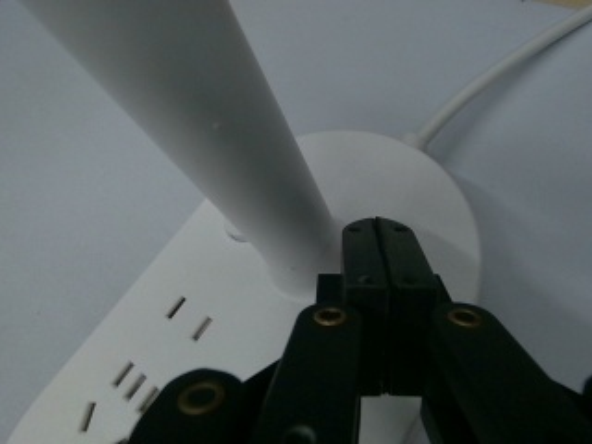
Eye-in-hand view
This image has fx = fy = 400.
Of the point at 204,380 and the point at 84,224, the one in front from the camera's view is the point at 204,380.
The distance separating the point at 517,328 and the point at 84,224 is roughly 19.8 cm.
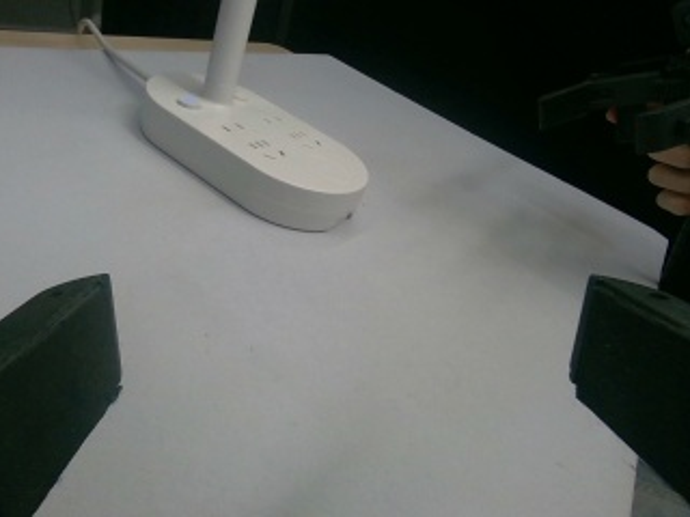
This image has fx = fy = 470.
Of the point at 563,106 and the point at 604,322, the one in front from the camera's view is the point at 604,322.
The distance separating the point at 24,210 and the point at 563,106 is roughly 36.7 cm.
